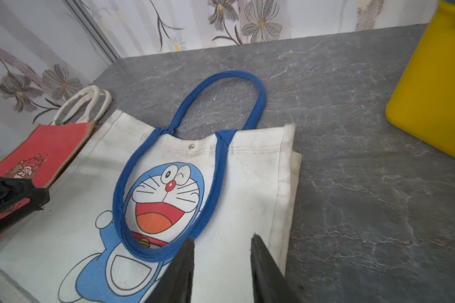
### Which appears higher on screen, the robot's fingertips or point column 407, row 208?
Point column 407, row 208

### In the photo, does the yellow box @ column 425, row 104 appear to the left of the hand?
Nope

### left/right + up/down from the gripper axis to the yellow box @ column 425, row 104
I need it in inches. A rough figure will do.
Right by 8 in, then up by 2 in

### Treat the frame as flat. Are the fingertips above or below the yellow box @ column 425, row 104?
Below

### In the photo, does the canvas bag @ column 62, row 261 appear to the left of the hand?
Yep

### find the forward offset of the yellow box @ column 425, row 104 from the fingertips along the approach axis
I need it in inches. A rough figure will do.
5 in

